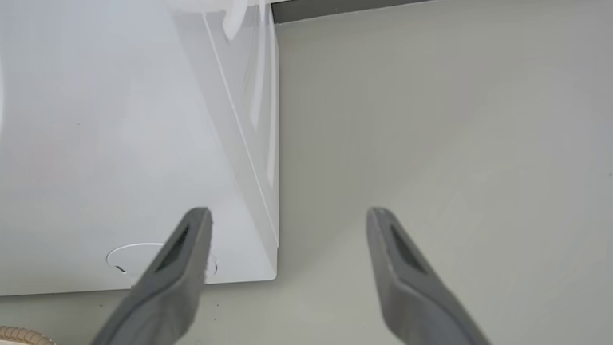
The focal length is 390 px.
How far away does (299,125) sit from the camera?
0.652 metres

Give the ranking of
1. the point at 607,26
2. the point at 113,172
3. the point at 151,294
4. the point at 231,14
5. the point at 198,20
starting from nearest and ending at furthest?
1. the point at 151,294
2. the point at 198,20
3. the point at 113,172
4. the point at 231,14
5. the point at 607,26

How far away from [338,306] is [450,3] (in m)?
0.650

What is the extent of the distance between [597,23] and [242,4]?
2.145 ft

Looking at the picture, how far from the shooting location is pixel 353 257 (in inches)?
19.42

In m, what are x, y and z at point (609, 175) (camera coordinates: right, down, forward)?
(0.393, 0.004, 0.525)

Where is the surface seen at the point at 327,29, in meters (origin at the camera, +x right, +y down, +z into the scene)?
(0.041, -0.288, 0.812)

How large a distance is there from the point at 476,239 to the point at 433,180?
10.0 centimetres

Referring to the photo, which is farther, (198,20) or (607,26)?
(607,26)

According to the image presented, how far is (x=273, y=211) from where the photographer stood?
1.553 ft

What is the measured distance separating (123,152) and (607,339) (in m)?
0.496

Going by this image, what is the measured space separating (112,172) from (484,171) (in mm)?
473

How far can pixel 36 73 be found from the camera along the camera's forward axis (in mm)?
210

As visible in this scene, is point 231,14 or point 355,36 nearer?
point 231,14

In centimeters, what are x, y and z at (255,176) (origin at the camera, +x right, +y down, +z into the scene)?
(-4.9, 0.4, 37.0)

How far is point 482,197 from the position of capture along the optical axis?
528mm

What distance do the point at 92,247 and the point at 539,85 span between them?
67.0cm

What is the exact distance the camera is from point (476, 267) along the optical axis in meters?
0.468

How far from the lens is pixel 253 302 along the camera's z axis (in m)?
0.468

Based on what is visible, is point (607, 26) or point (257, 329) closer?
point (257, 329)

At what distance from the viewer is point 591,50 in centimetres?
67.6

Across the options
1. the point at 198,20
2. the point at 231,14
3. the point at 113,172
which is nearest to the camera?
the point at 198,20

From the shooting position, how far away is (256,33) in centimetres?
51.1
